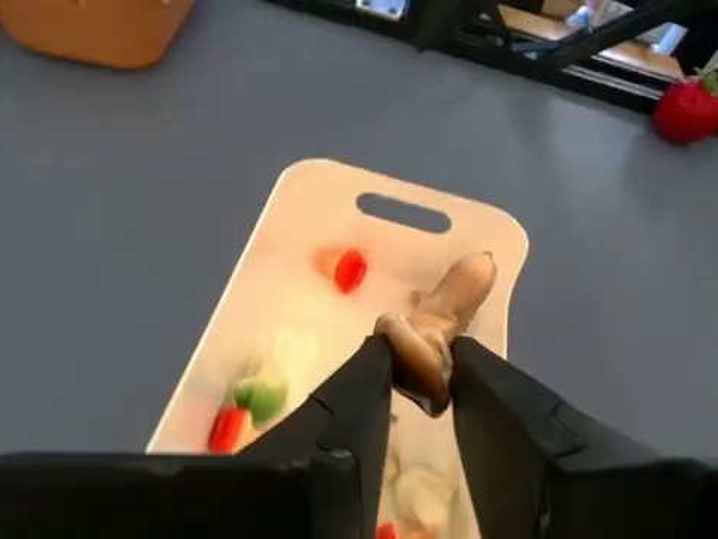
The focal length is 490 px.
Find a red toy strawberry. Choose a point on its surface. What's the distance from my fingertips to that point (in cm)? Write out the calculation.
Where the fingertips would meet: at (424, 359), depth ≈ 11.0 cm
Red toy strawberry: at (693, 111), depth ≈ 49.7 cm
Forward = object depth − fingertip depth = 49.7 − 11.0 = 38.7 cm
Right of the fingertips ≈ 31.5 cm
Down from the fingertips ≈ -18.8 cm
Total distance = √(forward² + right² + down²) = √(38.7² + 31.5² + (-18.8)²) = 53.3 cm
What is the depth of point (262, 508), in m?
0.04
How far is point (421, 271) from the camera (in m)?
0.32
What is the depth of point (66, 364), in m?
0.26
